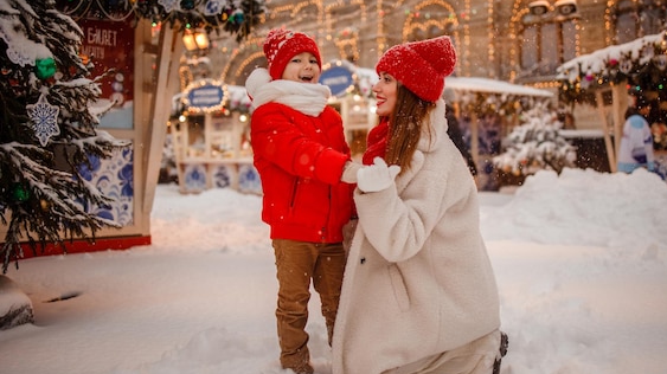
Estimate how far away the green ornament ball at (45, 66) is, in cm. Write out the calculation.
Endpoints: (46, 57), (46, 79)
Actual size: about 13.2 cm
Size in the image = 79 - 57 = 22 px
Focal length: about 520 px
Depth = focal length * actual size / size in the image = 520 * 13.2 / 22 = 312.0 cm
